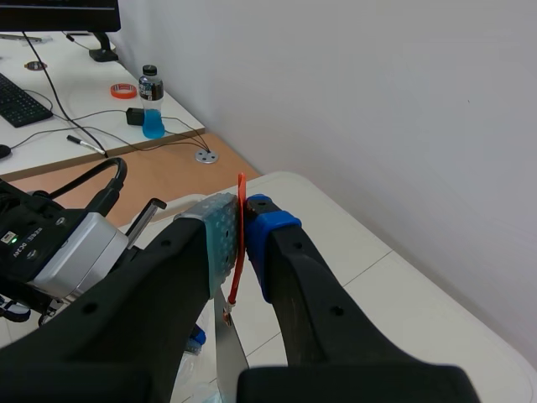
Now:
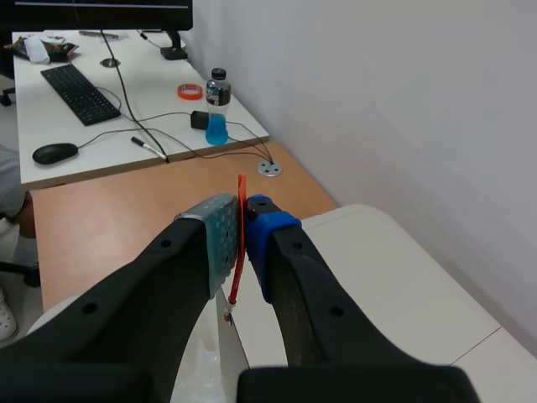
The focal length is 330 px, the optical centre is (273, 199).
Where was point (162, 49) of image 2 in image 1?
[91, 51]
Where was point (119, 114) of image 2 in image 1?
[51, 115]
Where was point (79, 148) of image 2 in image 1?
[12, 148]
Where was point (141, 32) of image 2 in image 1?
[67, 34]
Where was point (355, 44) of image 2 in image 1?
[269, 38]
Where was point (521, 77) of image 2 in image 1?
[391, 58]
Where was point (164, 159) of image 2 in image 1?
[102, 154]
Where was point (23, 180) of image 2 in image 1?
out of view
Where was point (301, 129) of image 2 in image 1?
[232, 118]
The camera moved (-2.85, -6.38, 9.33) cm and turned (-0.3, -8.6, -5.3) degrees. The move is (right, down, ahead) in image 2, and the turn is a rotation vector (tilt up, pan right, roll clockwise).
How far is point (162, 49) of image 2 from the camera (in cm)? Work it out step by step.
Same point in image 1: (91, 51)
Lens distortion: small
Without the rotation = (91, 51) rotated by (0.3, 8.6, 5.3) degrees = (164, 45)
Parallax in y = 45 - 49 = -4 px, too small to triangulate
Depth ~ 141.6 cm
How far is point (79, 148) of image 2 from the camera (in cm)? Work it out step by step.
Same point in image 1: (12, 148)
Lens distortion: too large to triangulate
Depth ~ 90.1 cm
